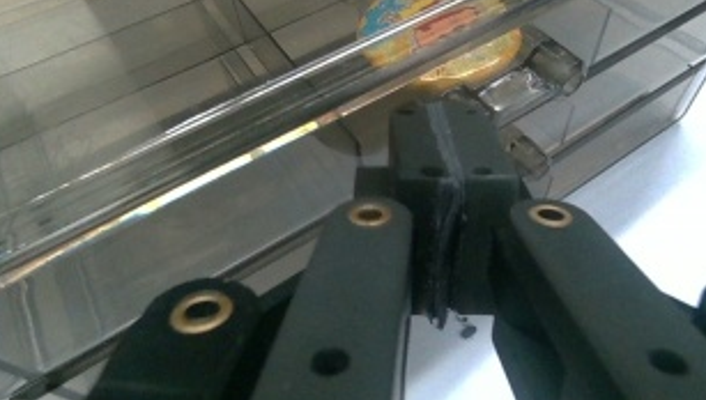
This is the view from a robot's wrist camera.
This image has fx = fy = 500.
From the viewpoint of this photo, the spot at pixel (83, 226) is 8.2 centimetres away.
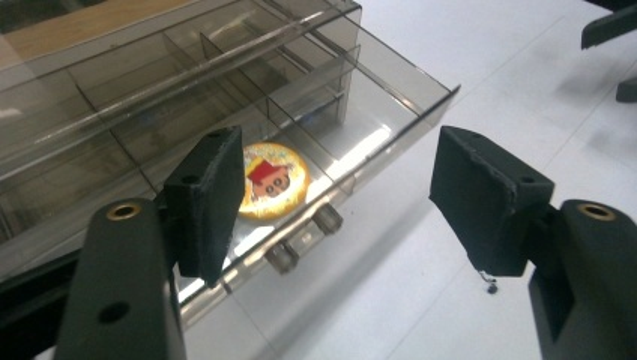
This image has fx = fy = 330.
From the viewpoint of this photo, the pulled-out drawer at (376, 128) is 27.8 centimetres away.
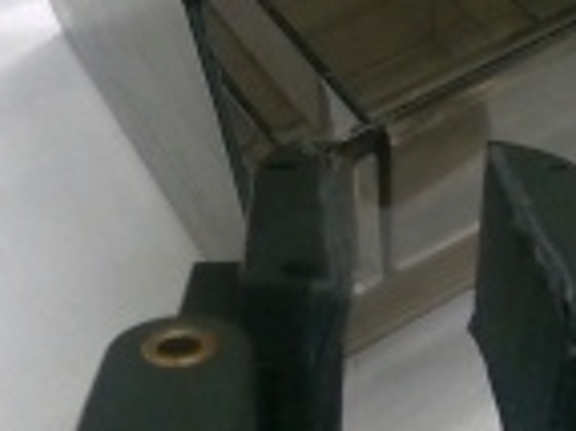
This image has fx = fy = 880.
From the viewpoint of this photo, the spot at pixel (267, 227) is 9.2 centimetres away.
